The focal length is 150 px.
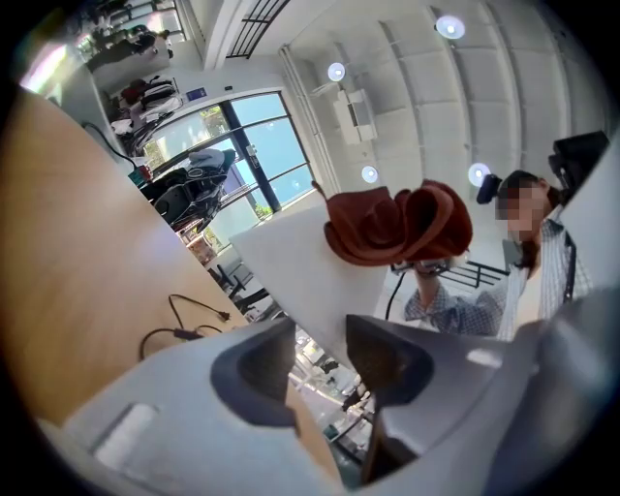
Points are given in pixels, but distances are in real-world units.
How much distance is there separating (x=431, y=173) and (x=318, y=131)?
3342mm

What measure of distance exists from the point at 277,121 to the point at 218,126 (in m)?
1.618

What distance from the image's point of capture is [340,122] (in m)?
3.196

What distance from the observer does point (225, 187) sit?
3.052 m

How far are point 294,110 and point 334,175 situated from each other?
7.391 ft

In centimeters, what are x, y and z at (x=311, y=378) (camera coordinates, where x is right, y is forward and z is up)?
(-6.5, 171.1, -195.0)

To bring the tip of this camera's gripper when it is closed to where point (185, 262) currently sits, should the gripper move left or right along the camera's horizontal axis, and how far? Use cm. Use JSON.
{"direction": "left", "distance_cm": 50.7}

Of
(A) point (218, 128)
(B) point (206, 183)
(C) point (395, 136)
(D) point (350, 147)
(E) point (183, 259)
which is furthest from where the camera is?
(D) point (350, 147)

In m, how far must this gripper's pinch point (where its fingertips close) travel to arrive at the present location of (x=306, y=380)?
2.402

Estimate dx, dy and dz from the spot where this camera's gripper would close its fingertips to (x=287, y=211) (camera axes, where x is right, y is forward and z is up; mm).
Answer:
(-790, 3779, 1004)

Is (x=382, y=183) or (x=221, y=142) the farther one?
(x=382, y=183)

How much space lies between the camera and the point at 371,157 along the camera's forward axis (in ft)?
12.605

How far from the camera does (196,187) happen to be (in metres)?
1.140

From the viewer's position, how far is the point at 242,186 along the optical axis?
3.291 m

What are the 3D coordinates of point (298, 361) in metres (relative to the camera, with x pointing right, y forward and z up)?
(-0.261, 1.888, -1.780)

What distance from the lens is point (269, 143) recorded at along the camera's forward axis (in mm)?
3357

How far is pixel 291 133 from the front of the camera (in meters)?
3.618

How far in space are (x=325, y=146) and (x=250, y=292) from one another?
4.569 metres

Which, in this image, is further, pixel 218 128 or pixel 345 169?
pixel 345 169

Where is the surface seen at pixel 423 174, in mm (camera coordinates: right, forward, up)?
(3003, 3271, 1992)

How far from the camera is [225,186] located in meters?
3.048

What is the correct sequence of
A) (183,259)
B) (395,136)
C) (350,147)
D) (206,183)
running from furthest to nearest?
(350,147)
(395,136)
(206,183)
(183,259)

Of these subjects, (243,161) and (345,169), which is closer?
(243,161)

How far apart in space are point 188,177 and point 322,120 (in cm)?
403.9

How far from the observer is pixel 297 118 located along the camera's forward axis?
10.943 feet

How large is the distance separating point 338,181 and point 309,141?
1.478 meters

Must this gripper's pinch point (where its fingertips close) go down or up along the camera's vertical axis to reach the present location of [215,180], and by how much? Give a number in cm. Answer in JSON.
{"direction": "up", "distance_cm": 72.0}
